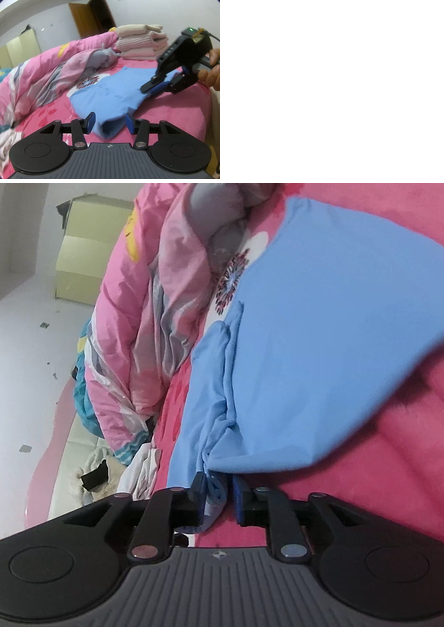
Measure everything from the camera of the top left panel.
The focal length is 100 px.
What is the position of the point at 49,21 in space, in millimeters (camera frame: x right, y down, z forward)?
(-1514, -1742, 1812)

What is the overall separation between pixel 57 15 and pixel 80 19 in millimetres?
679

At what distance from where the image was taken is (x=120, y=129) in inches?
7.09

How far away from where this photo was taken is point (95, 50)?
54.4 centimetres

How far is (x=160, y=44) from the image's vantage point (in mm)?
498

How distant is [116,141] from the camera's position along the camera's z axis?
0.539 ft

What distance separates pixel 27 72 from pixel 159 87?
0.570m

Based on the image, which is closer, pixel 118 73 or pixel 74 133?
pixel 74 133

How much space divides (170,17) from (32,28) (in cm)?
250.1

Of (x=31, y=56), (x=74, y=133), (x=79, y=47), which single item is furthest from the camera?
(x=31, y=56)

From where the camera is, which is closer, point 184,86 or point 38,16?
point 184,86

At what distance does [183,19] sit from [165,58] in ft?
4.271

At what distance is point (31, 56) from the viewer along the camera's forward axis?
1.565m

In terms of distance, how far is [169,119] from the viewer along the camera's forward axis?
0.532ft

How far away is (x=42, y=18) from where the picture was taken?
167.2cm

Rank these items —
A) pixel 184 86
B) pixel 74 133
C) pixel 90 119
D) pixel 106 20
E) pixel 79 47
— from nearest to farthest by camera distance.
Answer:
pixel 74 133
pixel 90 119
pixel 184 86
pixel 79 47
pixel 106 20

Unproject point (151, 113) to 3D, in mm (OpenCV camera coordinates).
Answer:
(82, 45, 193)

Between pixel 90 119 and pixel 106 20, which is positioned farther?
pixel 106 20

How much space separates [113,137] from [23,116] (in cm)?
51.3

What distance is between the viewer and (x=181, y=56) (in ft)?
0.489

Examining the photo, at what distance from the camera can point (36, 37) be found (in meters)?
1.776

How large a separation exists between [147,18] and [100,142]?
66.96 inches

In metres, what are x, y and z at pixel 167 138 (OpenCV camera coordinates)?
(0.042, 0.035, 0.062)
